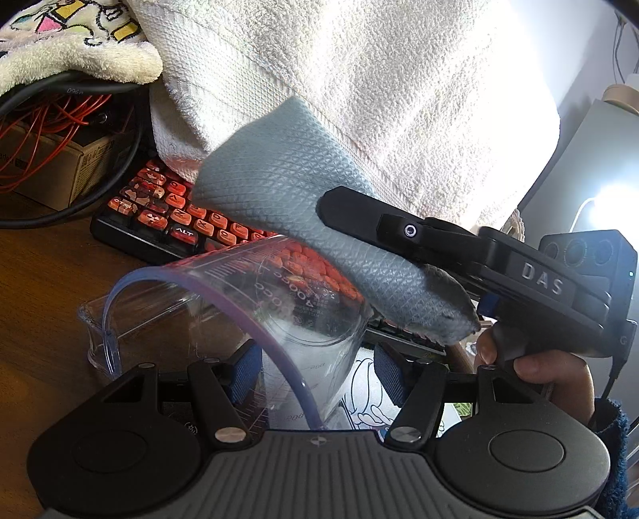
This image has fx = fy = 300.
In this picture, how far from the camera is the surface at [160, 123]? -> That's 0.176 m.
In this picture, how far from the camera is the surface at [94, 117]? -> That's 0.132 m.
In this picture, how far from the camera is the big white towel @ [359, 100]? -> That's 0.259 m.
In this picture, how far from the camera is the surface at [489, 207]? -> That's 0.407 m.
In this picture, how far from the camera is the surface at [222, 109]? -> That's 0.188 m.
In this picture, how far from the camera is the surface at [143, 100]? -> That's 0.168 m.
